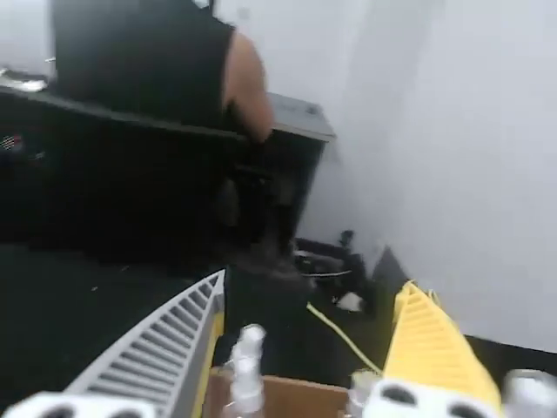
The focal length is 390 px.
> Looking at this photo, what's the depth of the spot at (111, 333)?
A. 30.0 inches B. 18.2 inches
B.
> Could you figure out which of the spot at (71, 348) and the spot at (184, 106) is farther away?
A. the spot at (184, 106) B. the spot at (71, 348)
A.
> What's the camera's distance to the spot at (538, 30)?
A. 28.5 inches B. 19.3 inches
A.
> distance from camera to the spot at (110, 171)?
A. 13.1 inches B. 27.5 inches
B.
